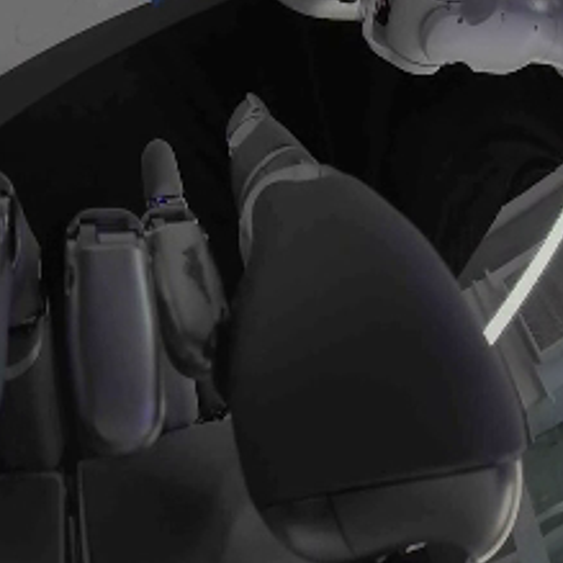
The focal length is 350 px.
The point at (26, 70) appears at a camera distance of 25.3 cm.
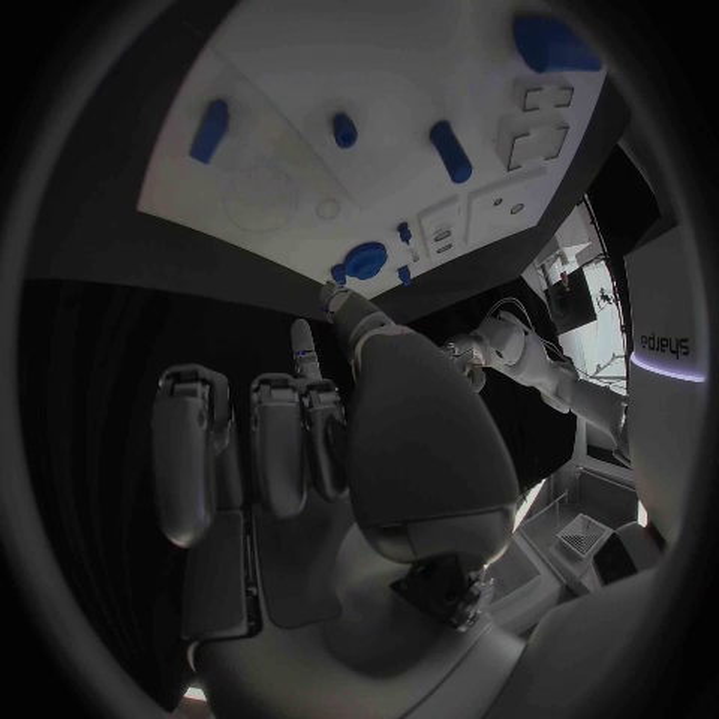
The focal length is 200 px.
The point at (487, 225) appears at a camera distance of 23.5 cm.
